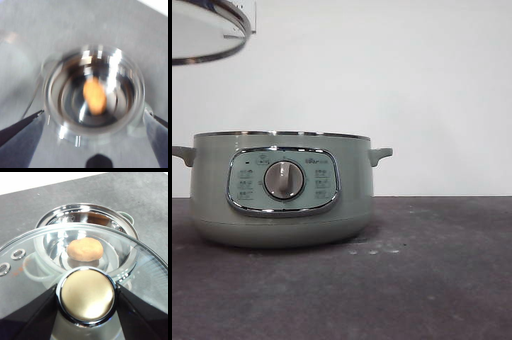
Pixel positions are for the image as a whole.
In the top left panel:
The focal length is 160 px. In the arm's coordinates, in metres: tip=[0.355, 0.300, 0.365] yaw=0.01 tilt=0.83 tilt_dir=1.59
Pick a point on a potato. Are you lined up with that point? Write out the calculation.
Potato: at (94, 95)
Going straight down, the gripper lands at: (96, 146)
Error right in the picture: about -0.007 m
Error up in the picture: about 0.125 m
Picture right, in the arm's axes = (cos(yaw), sin(yaw)) = (cos(0.01), sin(0.01)) = (1.000, 0.010)
Picture up, in the arm's axes = (-sin(yaw), cos(yaw)) = (-0.010, 1.000)
Move = error right * picture right + error up * picture up = -0.007 * (1.000, 0.010) + 0.125 * (-0.010, 1.000) = (-0.008, 0.125) m
Target = tip + move = (0.355, 0.300) + (-0.008, 0.125) = (0.347, 0.425) m
Distance to move = sqrt((-0.008)^2 + 0.125^2) = 0.125 m
Lined up (within 0.02 m)? 0.125 >= 0.02, so no
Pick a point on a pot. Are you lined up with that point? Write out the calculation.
Pot: at (136, 87)
Going straight down, the gripper lands at: (96, 146)
Error right in the picture: about 0.093 m
Error up in the picture: about 0.119 m
Picture right, in the arm's axes = (cos(yaw), sin(yaw)) = (cos(0.01), sin(0.01)) = (1.000, 0.010)
Picture up, in the arm's axes = (-sin(yaw), cos(yaw)) = (-0.010, 1.000)
Move = error right * picture right + error up * picture up = 0.093 * (1.000, 0.010) + 0.119 * (-0.010, 1.000) = (0.092, 0.120) m
Target = tip + move = (0.355, 0.300) + (0.092, 0.120) = (0.447, 0.420) m
Distance to move = sqrt(0.092^2 + 0.120^2) = 0.151 m
Lined up (within 0.02 m)? 0.151 >= 0.02, so no
